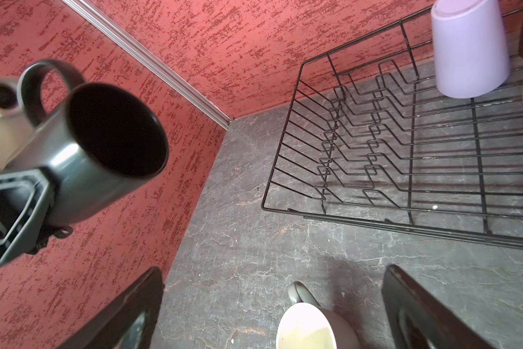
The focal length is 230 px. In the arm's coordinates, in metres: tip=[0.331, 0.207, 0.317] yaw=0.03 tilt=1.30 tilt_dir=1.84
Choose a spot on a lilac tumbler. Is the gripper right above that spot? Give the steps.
Lilac tumbler: at (469, 42)
Going straight down, the gripper lands at: (434, 336)
Error right in the picture ≈ 0.184 m
Error up in the picture ≈ 0.266 m
Picture right, in the arm's axes = (cos(yaw), sin(yaw)) = (cos(0.03), sin(0.03)) = (1.000, 0.030)
Picture up, in the arm's axes = (-sin(yaw), cos(yaw)) = (-0.030, 1.000)
Move = error right × picture right + error up × picture up = 0.184 × (1.000, 0.030) + 0.266 × (-0.030, 1.000) = (0.176, 0.272) m
New position = tip + move = (0.331, 0.207) + (0.176, 0.272) = (0.507, 0.479) m
Length of the move = √(0.176² + 0.272²) = 0.324 m
Lined up (within 0.02 m)? 0.324 ≥ 0.02, so no
